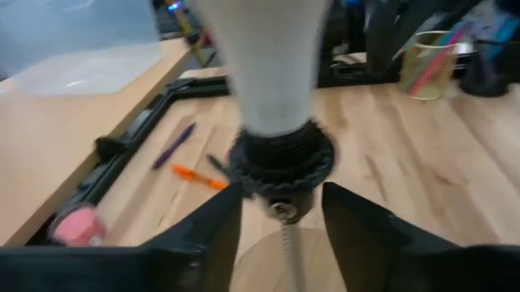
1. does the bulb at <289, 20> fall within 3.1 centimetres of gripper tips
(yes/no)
No.
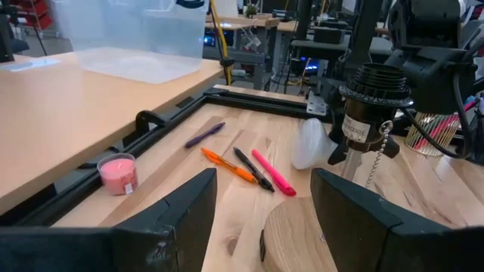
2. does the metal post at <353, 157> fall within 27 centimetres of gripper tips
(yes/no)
Yes.
